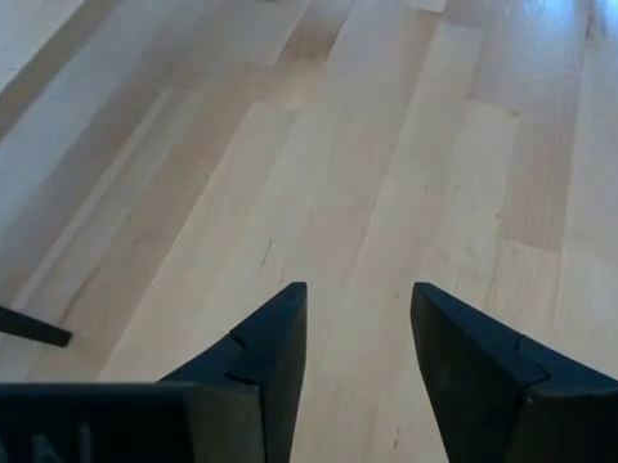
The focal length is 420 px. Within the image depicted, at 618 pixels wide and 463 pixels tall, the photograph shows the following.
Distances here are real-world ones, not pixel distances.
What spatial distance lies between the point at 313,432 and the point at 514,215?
21.8 centimetres

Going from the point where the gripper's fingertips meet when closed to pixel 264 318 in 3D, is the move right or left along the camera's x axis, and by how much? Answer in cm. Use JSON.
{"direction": "left", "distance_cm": 2.2}

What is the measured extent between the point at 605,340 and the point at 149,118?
41.1cm

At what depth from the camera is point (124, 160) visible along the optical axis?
1.228 ft

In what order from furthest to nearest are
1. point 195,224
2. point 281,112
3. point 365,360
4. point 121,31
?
1. point 121,31
2. point 281,112
3. point 195,224
4. point 365,360

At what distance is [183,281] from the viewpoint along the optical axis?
31.6 cm

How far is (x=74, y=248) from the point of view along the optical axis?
33.6 centimetres

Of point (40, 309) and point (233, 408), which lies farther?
point (40, 309)

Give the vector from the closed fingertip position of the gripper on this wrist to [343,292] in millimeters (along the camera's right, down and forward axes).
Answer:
(12, 24, 192)

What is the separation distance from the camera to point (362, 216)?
0.329 metres

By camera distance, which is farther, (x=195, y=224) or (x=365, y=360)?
(x=195, y=224)

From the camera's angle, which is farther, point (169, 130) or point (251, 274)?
point (169, 130)

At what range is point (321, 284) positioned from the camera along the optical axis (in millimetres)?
305

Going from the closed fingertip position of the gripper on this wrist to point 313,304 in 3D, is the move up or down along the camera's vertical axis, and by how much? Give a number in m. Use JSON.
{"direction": "down", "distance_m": 0.032}

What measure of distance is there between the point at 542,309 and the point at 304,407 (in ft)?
0.580

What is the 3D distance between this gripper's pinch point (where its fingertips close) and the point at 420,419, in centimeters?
18.8

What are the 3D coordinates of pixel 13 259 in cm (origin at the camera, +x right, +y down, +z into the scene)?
(-23.6, 2.2, 33.6)

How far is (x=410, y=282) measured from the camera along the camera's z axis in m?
0.301

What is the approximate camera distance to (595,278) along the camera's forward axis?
0.290 meters

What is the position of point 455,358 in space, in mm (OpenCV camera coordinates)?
(28, 24, 77)

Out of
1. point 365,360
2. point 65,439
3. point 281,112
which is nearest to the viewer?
point 65,439

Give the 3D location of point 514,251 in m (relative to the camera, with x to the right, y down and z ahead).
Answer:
(0.153, 0.015, 0.305)

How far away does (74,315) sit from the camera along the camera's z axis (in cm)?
31.0

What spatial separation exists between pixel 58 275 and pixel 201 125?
174mm

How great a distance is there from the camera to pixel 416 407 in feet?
0.859

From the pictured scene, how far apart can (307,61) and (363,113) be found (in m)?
0.089

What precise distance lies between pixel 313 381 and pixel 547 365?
22.8 centimetres
